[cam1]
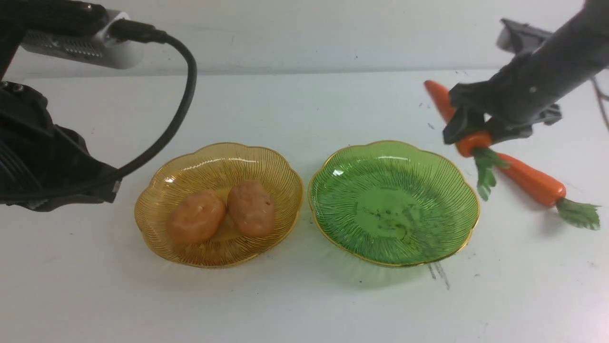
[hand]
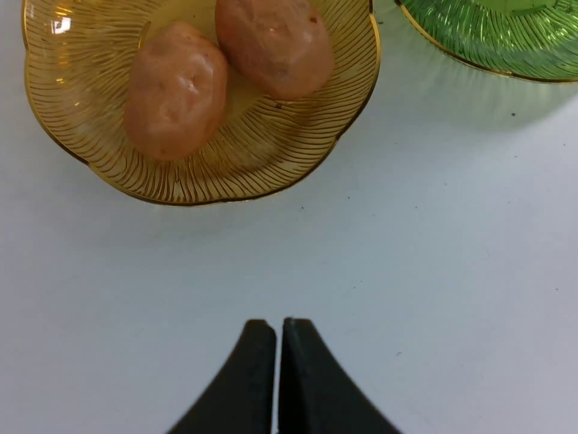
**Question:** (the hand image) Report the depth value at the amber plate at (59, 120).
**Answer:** 36.8 centimetres.

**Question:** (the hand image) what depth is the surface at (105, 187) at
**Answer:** 39.8 centimetres.

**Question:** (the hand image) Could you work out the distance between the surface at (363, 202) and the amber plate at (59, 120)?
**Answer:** 22.4 centimetres.

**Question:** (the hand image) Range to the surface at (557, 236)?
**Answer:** 41.9 centimetres.

